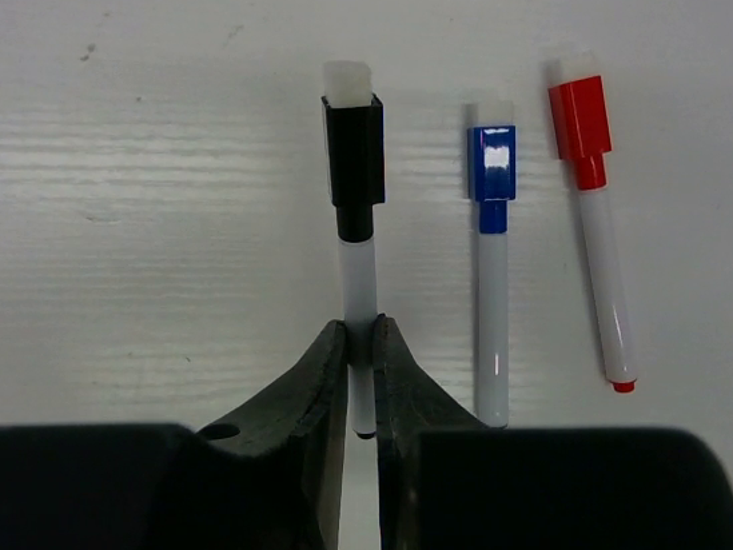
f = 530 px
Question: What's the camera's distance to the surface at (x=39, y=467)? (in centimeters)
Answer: Approx. 3.4 centimeters.

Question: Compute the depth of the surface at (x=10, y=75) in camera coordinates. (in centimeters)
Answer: Approx. 15.8 centimeters.

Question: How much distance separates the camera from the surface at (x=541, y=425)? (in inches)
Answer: Approx. 7.4 inches.

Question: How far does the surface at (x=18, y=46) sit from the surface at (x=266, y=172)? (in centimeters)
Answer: Approx. 8.1 centimeters.

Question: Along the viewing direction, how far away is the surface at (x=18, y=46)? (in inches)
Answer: Approx. 6.2 inches.

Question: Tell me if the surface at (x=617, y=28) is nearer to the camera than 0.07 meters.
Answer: No.

